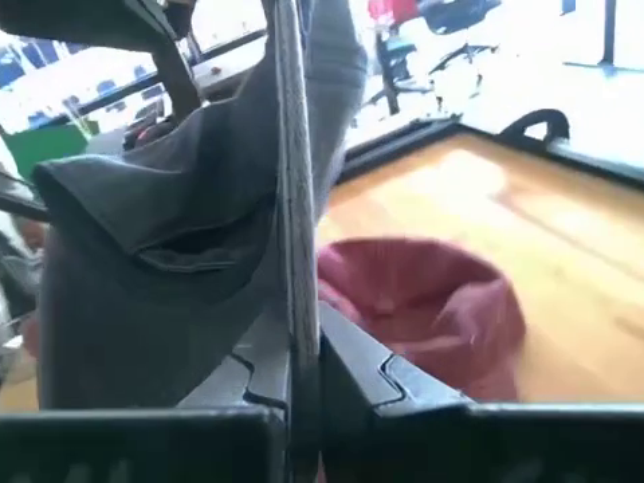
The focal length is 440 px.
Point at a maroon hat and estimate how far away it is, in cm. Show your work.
Pixel: (421, 294)
Edge pixels: (334, 243), (515, 352)
Apparent size = √((515 − 334)² + (352 − 243)²) = 211 px
True size ≈ 18.2 cm
Depth = focal length × true size / apparent size = 440 × 18.2 / 211 = 38.0 cm
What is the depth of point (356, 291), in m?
0.402
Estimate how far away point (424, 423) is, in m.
0.046
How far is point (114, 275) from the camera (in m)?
0.171
